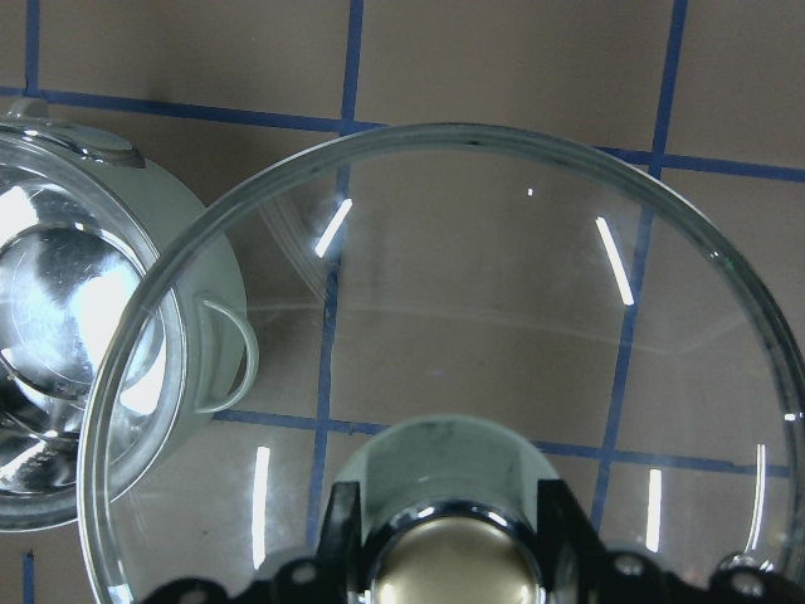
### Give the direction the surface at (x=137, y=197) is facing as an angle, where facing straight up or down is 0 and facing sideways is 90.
About 84 degrees

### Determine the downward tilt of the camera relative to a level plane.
About 80 degrees

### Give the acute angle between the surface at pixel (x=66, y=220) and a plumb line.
About 57 degrees

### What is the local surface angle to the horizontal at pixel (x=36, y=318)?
About 5 degrees

